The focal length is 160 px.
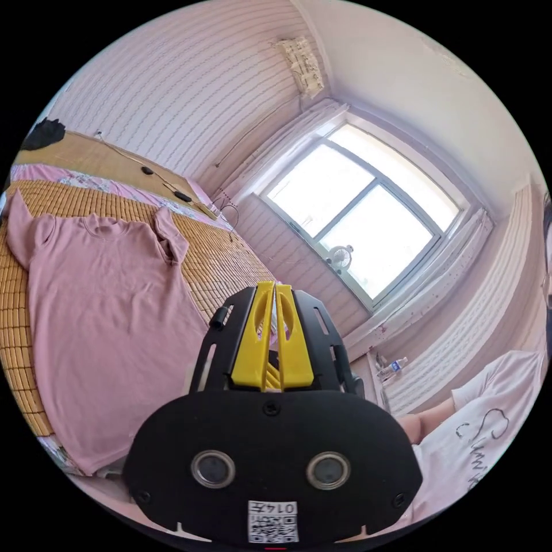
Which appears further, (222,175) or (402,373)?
(222,175)

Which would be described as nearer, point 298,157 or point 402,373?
point 402,373

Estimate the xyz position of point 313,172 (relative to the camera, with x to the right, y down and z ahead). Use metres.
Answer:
(0.579, -1.811, 2.303)

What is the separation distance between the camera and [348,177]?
6.823 feet

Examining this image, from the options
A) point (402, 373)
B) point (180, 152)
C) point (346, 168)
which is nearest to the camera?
point (402, 373)

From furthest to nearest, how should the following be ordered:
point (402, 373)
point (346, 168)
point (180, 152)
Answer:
point (346, 168) > point (180, 152) > point (402, 373)

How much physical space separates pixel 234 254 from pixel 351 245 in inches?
62.25

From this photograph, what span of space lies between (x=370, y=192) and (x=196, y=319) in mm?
2642

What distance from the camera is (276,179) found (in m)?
2.576

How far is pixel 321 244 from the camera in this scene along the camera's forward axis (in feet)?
7.551

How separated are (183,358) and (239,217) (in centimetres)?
264.4

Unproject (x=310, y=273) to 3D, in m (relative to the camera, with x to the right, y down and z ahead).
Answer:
(0.453, -0.114, 2.268)

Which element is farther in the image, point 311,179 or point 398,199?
point 311,179

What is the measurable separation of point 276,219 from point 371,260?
1.542 meters

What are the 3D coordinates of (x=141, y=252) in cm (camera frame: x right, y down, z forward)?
(-54.8, -11.9, 50.5)

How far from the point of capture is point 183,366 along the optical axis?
36.3cm

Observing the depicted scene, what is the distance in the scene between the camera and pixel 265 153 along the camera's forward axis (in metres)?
2.282

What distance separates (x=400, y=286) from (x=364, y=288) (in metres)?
0.540

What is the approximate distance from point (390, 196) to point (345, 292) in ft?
5.256

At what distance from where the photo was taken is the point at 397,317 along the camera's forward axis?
1565mm

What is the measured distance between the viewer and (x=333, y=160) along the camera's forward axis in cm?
215.2

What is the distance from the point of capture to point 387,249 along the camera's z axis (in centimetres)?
195.2

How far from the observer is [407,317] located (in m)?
1.504
